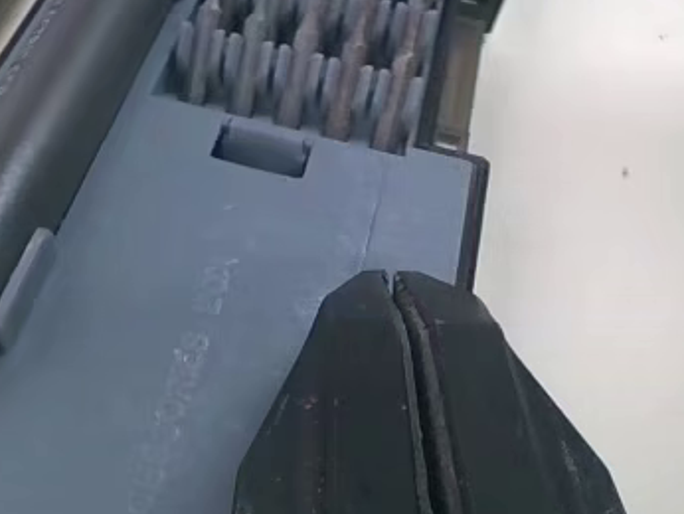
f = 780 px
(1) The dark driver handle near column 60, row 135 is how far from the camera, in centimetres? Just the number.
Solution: 11.1
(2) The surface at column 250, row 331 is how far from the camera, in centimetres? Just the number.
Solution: 10.4
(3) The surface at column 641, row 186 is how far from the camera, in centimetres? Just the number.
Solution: 14.3
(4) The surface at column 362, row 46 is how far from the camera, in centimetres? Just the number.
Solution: 13.2
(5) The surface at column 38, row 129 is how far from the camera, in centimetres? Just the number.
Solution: 10.9
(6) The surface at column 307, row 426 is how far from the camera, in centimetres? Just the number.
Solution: 6.6
